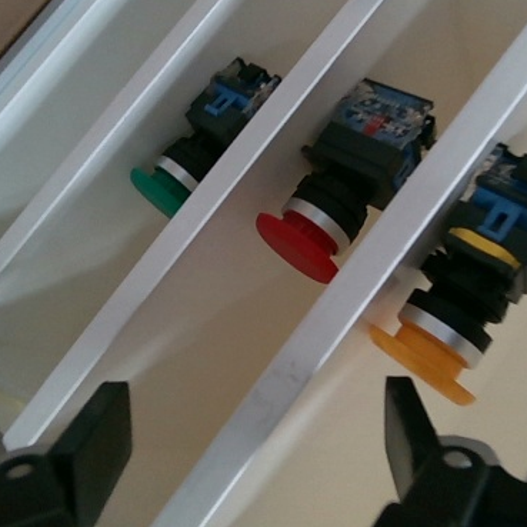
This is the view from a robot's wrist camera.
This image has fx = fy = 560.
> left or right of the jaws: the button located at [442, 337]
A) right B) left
A
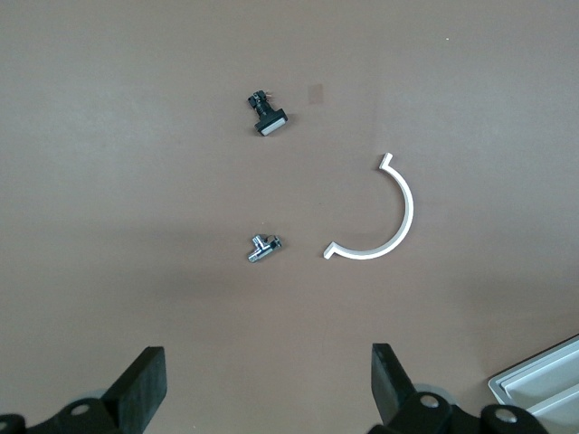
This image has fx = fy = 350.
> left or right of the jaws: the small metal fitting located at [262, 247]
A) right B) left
B
